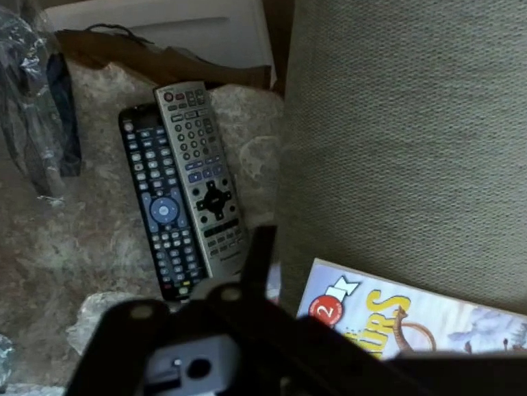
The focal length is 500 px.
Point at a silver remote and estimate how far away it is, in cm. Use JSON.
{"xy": [189, 118], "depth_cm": 48.5}
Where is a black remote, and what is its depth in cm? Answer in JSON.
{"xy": [180, 267], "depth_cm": 50.1}
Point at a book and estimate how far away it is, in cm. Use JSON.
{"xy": [396, 318], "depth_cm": 38.3}
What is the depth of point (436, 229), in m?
0.37
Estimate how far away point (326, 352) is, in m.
0.09
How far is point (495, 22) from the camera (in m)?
0.34
